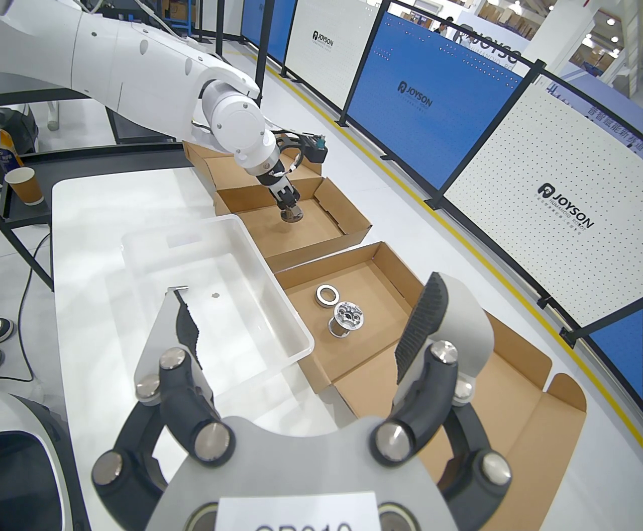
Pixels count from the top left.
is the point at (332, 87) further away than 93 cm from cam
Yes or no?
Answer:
yes
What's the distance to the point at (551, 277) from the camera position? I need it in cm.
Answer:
141.7 cm
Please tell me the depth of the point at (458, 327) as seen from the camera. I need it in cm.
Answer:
8.2 cm
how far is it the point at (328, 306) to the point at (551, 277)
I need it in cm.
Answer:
170.5 cm
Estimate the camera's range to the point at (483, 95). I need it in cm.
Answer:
145.0 cm
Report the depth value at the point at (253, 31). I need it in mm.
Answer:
2683 mm
